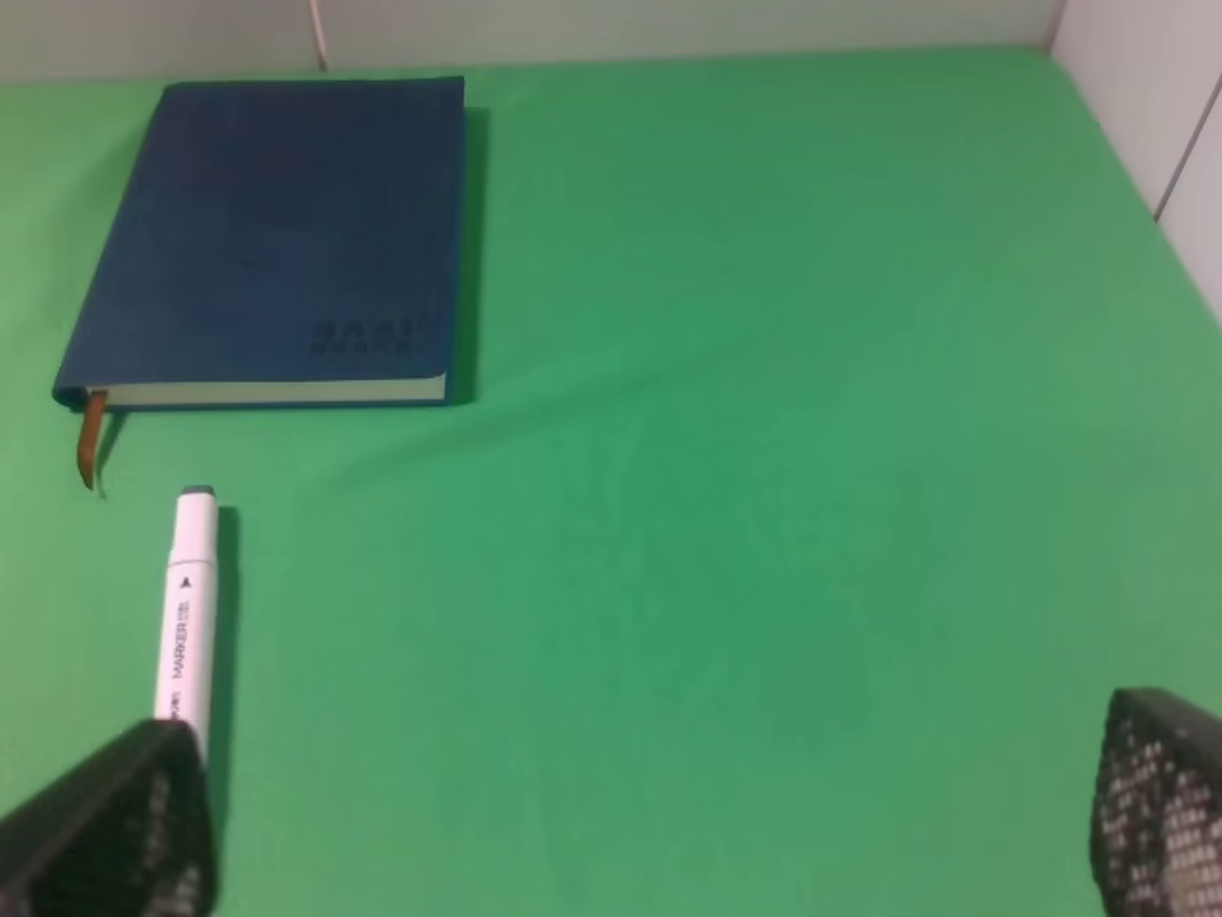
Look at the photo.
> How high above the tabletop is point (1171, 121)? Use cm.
4.4 centimeters
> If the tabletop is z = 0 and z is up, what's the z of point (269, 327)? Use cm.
1.7 centimeters
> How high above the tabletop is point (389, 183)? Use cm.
1.7 centimeters
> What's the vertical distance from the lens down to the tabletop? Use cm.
35.8 centimeters
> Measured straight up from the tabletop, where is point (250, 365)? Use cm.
1.6 centimeters
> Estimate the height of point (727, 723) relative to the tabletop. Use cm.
0.0 centimeters
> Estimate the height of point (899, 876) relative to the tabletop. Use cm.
0.0 centimeters
